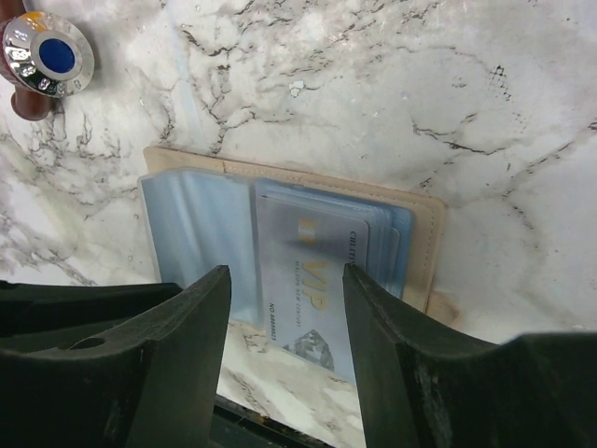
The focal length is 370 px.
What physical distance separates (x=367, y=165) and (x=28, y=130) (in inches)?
10.66

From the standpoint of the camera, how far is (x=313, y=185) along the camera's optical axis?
0.160 m

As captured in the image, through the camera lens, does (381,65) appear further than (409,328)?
Yes

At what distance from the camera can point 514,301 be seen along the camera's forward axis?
13.4 cm

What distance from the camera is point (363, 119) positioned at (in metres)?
0.136

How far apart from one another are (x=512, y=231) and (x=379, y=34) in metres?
0.081

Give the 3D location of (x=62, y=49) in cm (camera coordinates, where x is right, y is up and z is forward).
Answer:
(-11.8, 8.7, 17.8)

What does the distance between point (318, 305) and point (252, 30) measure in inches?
4.75

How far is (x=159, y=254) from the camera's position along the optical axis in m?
0.203

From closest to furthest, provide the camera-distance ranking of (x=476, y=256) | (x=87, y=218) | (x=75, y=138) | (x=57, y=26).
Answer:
(x=476, y=256) < (x=57, y=26) < (x=75, y=138) < (x=87, y=218)

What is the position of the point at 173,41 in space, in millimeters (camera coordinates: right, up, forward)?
(-59, 85, 168)

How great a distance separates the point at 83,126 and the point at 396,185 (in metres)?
0.206

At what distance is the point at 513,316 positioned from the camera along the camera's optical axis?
0.136m

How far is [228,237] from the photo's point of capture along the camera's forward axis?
18.7 centimetres

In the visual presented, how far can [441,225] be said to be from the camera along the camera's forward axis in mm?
137

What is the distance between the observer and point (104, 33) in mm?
189

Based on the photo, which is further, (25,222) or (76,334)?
(25,222)
